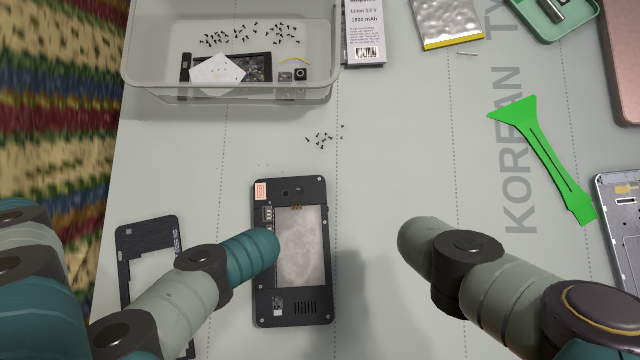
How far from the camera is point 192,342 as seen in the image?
0.264 meters

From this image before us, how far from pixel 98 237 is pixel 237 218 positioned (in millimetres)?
319

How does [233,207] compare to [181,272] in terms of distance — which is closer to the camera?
[181,272]

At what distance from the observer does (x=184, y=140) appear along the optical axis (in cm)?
30.1

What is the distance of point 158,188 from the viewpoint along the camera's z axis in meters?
0.293

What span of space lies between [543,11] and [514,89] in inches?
3.28

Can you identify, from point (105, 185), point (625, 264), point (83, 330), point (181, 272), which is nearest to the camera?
point (83, 330)

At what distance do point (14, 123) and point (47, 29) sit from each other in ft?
0.396

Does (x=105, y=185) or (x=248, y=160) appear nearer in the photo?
(x=248, y=160)

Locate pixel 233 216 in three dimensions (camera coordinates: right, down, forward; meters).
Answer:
(-0.073, 0.031, 0.285)

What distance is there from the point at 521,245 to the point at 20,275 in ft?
0.995

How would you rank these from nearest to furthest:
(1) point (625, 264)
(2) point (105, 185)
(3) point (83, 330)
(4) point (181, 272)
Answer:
(3) point (83, 330) → (4) point (181, 272) → (1) point (625, 264) → (2) point (105, 185)

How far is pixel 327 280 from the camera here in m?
0.262

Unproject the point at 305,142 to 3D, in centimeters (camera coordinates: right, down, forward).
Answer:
(-1.3, -3.3, 29.5)

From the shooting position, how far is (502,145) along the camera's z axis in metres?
0.287

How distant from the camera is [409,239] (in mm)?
181

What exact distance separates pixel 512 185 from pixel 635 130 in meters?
0.117

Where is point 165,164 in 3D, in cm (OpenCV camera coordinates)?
(-13.7, -1.4, 29.7)

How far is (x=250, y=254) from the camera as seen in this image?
180mm

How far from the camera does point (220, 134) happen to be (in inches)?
11.82

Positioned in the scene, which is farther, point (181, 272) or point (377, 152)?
point (377, 152)

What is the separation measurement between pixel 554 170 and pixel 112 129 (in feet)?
1.855

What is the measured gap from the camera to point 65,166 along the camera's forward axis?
41.7 cm
